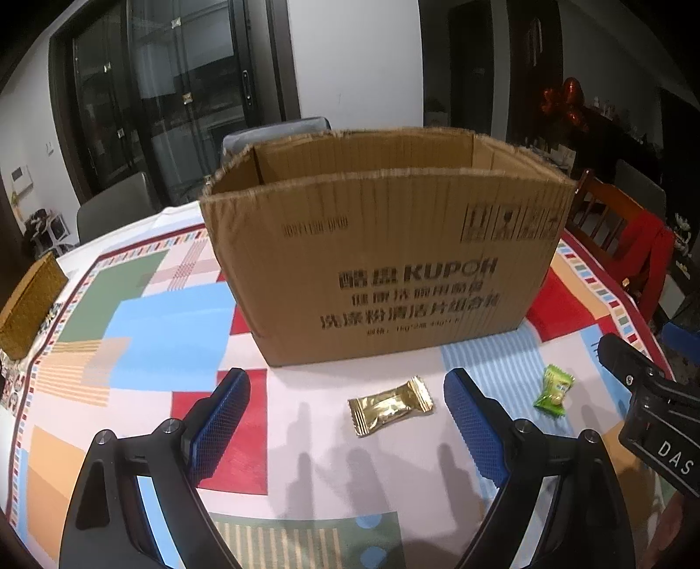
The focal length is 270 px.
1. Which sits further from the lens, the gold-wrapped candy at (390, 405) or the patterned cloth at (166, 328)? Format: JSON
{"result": "patterned cloth"}
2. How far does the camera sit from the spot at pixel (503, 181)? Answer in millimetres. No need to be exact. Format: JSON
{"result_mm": 116}
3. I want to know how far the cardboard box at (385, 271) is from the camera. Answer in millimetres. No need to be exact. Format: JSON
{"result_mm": 153}
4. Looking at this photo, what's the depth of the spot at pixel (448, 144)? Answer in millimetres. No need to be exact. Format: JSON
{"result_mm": 230}
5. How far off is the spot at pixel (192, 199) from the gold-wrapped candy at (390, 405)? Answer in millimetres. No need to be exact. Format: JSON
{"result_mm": 1686}
